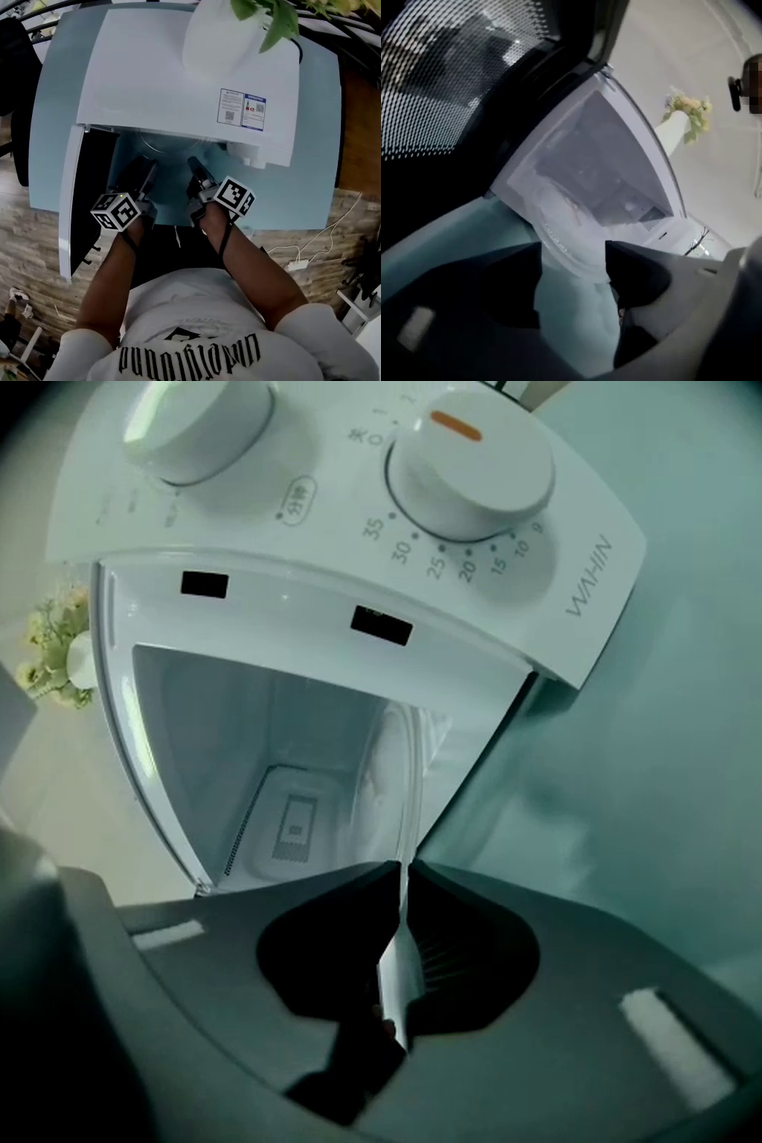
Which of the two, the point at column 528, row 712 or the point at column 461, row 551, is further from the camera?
point at column 528, row 712
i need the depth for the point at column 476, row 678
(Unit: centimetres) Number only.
9.5
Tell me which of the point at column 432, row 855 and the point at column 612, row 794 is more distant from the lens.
point at column 432, row 855
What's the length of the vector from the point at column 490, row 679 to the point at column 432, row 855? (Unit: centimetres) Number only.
15.5
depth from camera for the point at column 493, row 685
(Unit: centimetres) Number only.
9.8
